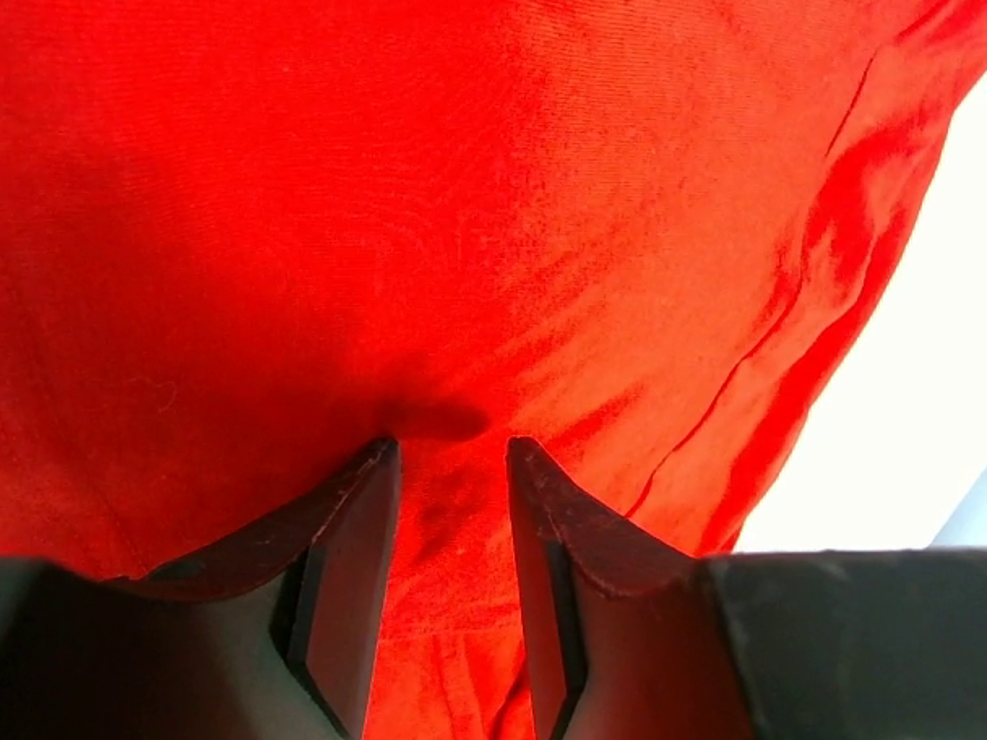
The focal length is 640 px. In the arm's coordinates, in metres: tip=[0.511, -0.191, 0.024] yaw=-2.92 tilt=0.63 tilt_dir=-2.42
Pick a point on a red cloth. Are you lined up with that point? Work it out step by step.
Red cloth: at (275, 221)
Where the gripper would land if lowered vertically: (441, 435)
Error right in the picture ≈ -0.030 m
Error up in the picture ≈ 0.060 m
Picture right, in the arm's axes = (cos(yaw), sin(yaw)) = (cos(-2.92), sin(-2.92)) = (-0.976, -0.220)
Picture up, in the arm's axes = (-sin(yaw), cos(yaw)) = (0.220, -0.976)
Move = error right × picture right + error up × picture up = -0.030 × (-0.976, -0.220) + 0.060 × (0.220, -0.976) = (0.042, -0.052) m
New position = tip + move = (0.511, -0.191) + (0.042, -0.052) = (0.553, -0.243) m
Length of the move = √(0.042² + (-0.052)²) = 0.067 m
Lined up (within 0.02 m)? 0.067 ≥ 0.02, so no
